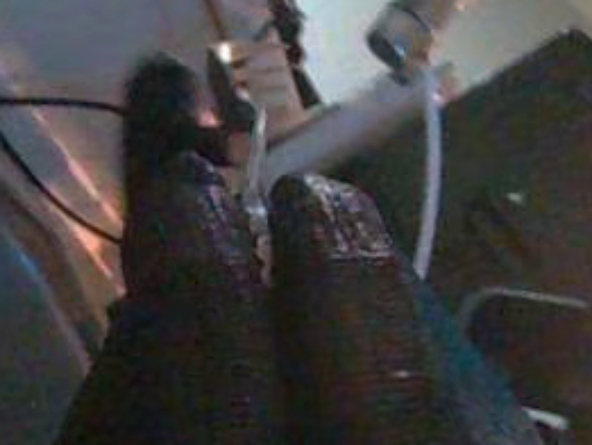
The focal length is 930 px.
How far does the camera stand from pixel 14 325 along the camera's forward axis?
59.1cm

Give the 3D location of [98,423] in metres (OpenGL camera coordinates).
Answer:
(-0.014, -0.014, -0.064)

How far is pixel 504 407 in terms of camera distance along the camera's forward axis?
6.8 centimetres

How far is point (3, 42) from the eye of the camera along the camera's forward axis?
64.5cm

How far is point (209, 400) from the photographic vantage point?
6.4 cm

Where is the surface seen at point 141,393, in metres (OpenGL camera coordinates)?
(-0.011, -0.012, -0.064)

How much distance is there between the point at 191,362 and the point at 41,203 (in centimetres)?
61.1

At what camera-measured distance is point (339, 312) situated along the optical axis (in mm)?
71

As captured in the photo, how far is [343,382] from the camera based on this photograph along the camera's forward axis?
67 mm

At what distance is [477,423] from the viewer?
65 mm

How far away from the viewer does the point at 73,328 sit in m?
0.610

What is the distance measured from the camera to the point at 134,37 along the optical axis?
0.699 m

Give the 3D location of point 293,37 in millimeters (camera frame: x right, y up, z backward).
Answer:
(-3, 144, -724)
